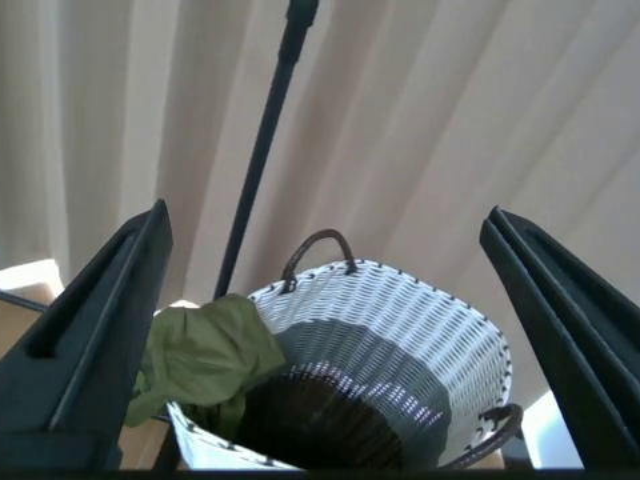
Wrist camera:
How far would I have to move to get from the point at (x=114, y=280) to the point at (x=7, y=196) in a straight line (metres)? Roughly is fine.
Around 0.99 m.

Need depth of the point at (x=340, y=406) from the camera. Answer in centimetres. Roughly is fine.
Roughly 90 cm.

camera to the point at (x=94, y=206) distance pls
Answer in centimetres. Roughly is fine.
Approximately 91 cm.

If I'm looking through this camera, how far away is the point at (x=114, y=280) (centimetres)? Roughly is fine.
I'd say 13 cm.

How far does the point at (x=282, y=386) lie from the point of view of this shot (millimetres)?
Depth: 870 mm.

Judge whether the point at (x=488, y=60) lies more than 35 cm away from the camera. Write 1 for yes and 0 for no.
1

